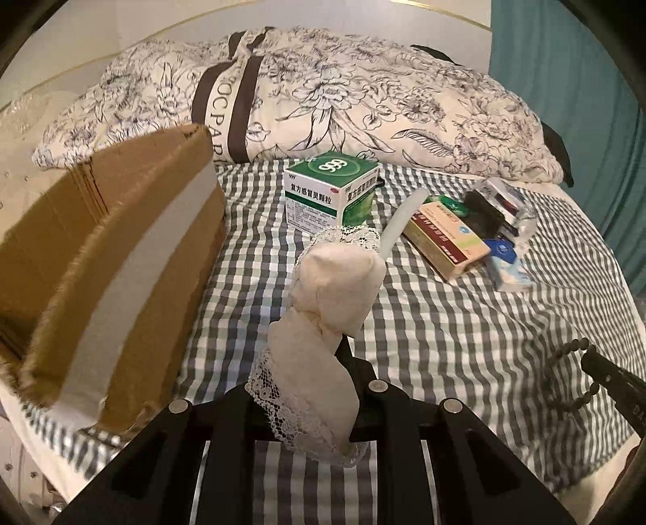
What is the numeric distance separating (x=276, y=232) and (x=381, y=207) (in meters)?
0.152

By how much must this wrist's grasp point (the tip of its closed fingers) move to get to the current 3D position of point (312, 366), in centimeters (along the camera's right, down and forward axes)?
(0.0, -0.7, -5.6)

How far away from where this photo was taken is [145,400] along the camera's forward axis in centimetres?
11.7

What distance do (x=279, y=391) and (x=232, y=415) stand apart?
0.053 feet

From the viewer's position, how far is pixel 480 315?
21.3cm

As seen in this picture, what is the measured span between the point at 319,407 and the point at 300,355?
18 millimetres

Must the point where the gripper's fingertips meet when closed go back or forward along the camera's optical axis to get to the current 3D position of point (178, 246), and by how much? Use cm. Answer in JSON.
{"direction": "forward", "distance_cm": 4.0}

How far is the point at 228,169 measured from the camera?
16.47 inches

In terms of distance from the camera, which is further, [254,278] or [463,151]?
[463,151]

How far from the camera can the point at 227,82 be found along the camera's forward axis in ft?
1.198

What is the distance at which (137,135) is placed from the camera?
37.4 centimetres

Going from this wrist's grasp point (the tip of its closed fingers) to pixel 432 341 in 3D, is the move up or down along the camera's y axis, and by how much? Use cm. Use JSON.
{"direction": "down", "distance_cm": 2.3}

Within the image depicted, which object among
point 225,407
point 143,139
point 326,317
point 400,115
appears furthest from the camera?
point 400,115

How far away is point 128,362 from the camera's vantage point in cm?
10.8

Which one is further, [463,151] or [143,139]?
[463,151]

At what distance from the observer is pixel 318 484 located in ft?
0.417

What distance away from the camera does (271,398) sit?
0.068m

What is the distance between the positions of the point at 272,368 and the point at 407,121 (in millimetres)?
481

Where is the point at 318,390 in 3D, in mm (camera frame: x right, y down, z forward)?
(1, 34, 69)

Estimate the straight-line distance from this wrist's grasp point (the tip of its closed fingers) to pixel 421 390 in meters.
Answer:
0.112

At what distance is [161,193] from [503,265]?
34.3 centimetres

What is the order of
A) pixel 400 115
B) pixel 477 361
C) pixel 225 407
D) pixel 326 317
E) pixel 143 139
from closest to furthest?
pixel 225 407 < pixel 326 317 < pixel 477 361 < pixel 143 139 < pixel 400 115

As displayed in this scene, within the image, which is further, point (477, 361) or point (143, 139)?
point (143, 139)

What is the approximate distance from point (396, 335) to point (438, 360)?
0.045 metres

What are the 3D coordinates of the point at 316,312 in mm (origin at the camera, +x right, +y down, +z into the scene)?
(1, 15, 102)

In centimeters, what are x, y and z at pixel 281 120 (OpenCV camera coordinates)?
(-5.8, -27.9, 37.9)

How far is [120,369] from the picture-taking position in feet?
0.326
